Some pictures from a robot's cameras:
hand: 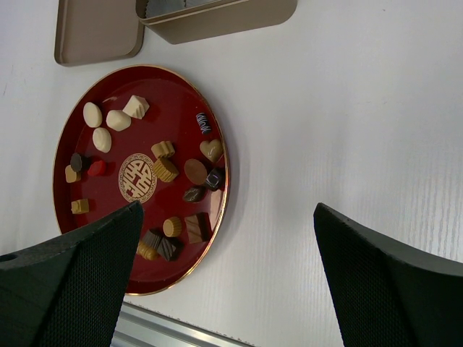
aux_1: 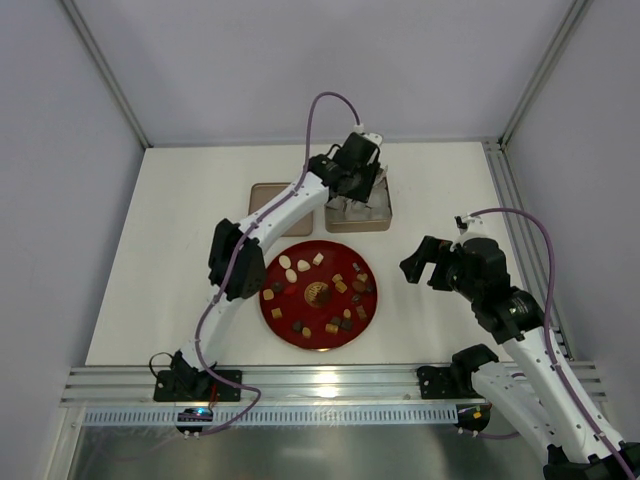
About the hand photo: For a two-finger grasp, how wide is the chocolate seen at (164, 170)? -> 1.2 in
